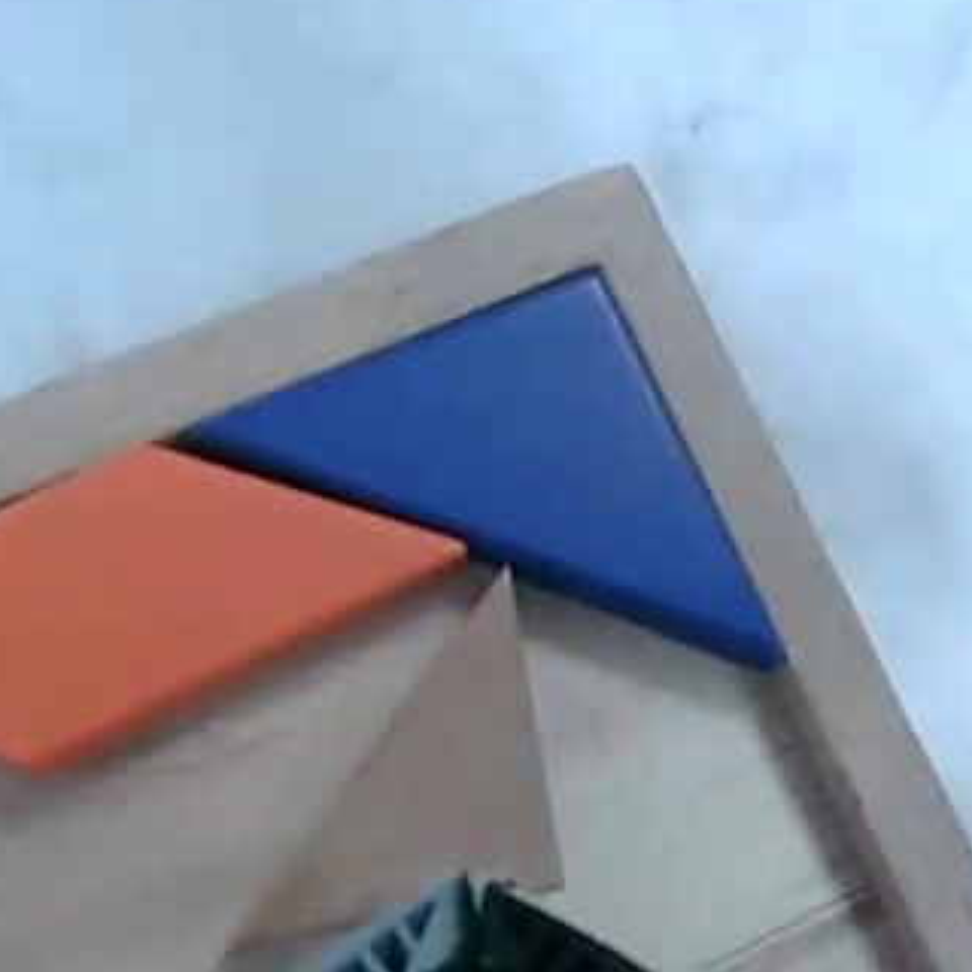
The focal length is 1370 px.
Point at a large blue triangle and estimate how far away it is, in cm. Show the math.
Position in the image: (514, 432)
Edge pixels: (482, 557), (592, 274)
Size in pixels = √((592 - 482)² + (557 - 274)²) = 304 px
Physical size ≈ 3.4 cm
Depth = focal length · physical size / size in pixels = 1370 · 3.4 / 304 = 15.3 cm
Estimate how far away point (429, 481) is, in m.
0.14
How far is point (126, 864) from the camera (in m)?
0.14
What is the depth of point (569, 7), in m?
0.17
